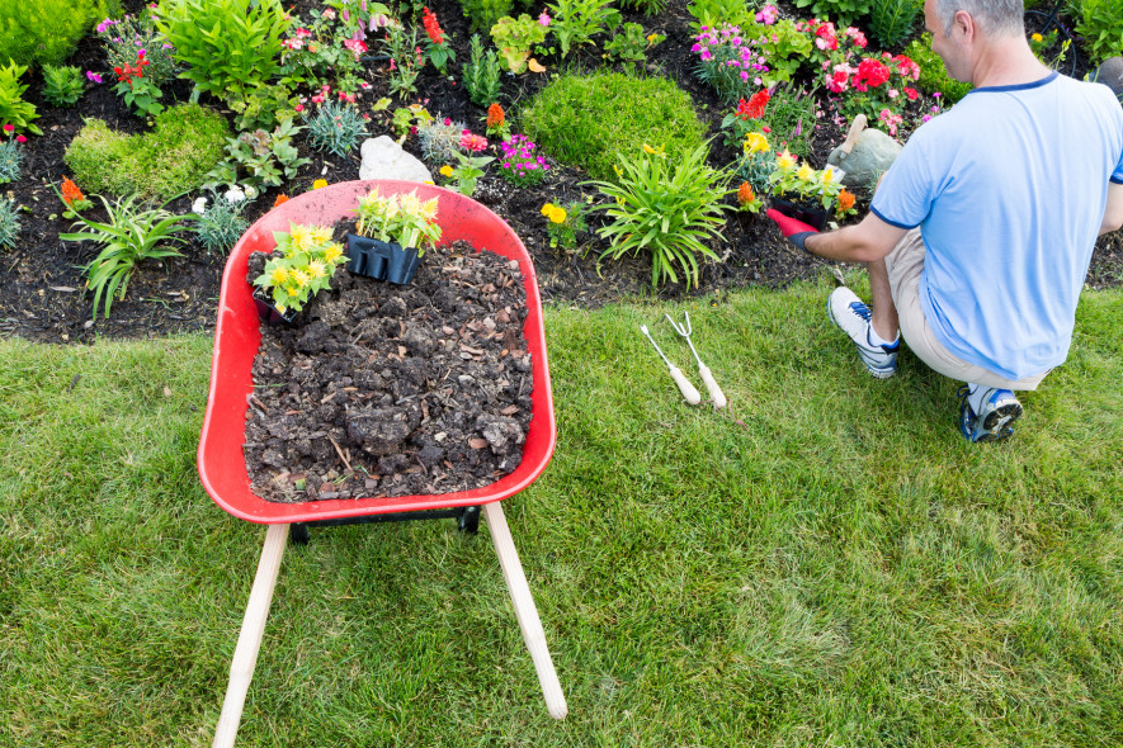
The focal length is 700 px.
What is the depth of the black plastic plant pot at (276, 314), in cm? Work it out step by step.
Edge pixels: (252, 295), (297, 317)
Real size ≈ 14.0 cm
Size in pixels = √((297 - 252)² + (317 - 295)²) = 50 px
Depth = focal length × real size / size in pixels = 700 × 14.0 / 50 = 196.0 cm
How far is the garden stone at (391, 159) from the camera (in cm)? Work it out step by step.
Edge pixels: (359, 169), (431, 173)
Real size ≈ 33.6 cm
Size in pixels = √((431 - 359)² + (173 - 169)²) = 72 px
Depth = focal length × real size / size in pixels = 700 × 33.6 / 72 = 326.7 cm
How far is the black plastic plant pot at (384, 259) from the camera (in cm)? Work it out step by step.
Edge pixels: (347, 247), (419, 265)
Real size ≈ 21.8 cm
Size in pixels = √((419 - 347)² + (265 - 247)²) = 74 px
Depth = focal length × real size / size in pixels = 700 × 21.8 / 74 = 206.2 cm
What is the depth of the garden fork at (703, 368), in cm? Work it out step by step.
Edge pixels: (669, 314), (718, 409)
Real size ≈ 43.6 cm
Size in pixels = √((718 - 669)² + (409 - 314)²) = 107 px
Depth = focal length × real size / size in pixels = 700 × 43.6 / 107 = 285.2 cm
